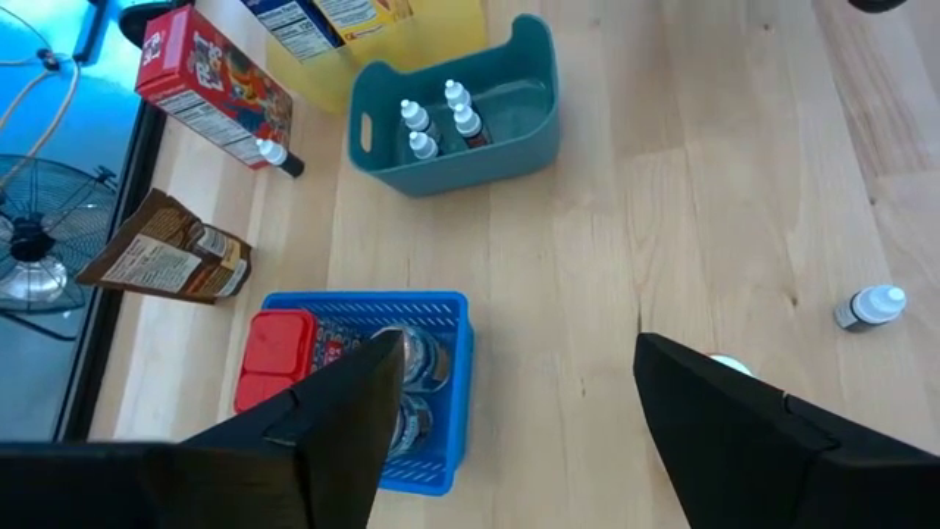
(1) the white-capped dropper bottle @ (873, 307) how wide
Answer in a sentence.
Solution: From the image, the width of the white-capped dropper bottle @ (873, 307) is estimated at 1.8 cm.
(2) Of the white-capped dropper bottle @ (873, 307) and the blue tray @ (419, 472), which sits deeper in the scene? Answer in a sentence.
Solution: Given the white-capped dropper bottle @ (873, 307) and the blue tray @ (419, 472), the farther one from the lens is the blue tray.
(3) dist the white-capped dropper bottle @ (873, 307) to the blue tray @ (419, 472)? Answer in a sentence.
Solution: The white-capped dropper bottle @ (873, 307) and the blue tray @ (419, 472) are 25.4 cm apart.
